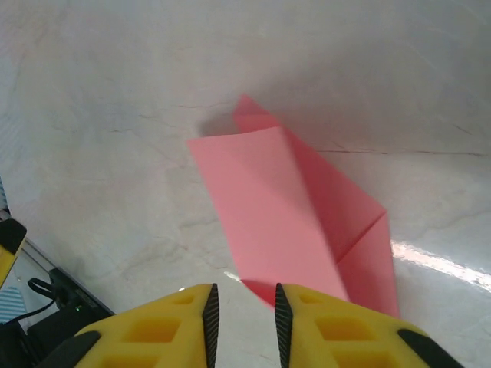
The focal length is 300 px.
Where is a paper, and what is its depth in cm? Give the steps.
Position in the image: (301, 225)
Endpoints: (189, 142), (398, 315)
Apparent span = √((398 − 189)² + (315 − 142)²) = 271 px
Physical span ≈ 15.5 cm
Distance from the camera = focal length × physical span ÷ apparent span = 300 × 15.5 ÷ 271 = 17.2 cm
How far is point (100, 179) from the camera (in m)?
0.287
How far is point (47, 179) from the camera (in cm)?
36.9
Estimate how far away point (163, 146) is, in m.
0.219
